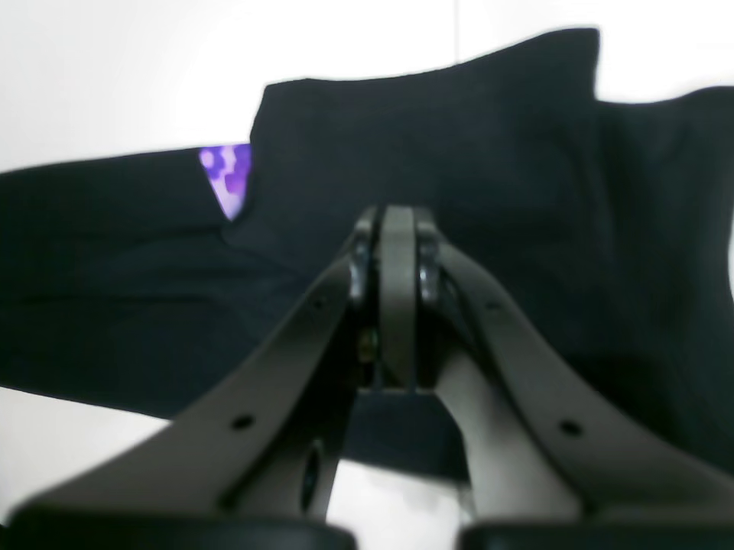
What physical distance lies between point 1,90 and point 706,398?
19.41 inches

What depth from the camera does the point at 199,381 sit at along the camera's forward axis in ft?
0.875

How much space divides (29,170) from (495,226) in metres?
0.332

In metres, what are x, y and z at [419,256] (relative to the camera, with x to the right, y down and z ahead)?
(0.012, -0.004, 0.097)

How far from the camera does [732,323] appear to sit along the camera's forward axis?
0.142 meters

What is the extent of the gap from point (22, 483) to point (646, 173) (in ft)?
1.534

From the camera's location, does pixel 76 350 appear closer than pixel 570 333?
No

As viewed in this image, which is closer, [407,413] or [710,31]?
[710,31]

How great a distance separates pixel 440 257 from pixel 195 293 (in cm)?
20.1

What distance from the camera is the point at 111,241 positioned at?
0.283 m

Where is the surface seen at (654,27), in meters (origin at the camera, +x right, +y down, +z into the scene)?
(0.110, -0.094, 0.149)

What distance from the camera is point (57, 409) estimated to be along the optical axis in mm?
325

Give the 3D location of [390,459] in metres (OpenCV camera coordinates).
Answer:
(0.012, 0.092, 0.208)

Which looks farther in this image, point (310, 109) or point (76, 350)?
point (76, 350)

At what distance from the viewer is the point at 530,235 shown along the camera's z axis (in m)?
0.174

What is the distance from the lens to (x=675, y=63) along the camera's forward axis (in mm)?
146

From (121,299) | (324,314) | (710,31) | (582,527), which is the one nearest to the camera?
(582,527)

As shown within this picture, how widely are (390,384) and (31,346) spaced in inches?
13.67

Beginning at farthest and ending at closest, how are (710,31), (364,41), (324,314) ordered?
(364,41) > (710,31) > (324,314)

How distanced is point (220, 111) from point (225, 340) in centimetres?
13.1

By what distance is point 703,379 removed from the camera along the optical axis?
0.147 m

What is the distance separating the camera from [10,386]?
13.74 inches

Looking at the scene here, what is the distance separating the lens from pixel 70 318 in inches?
12.31
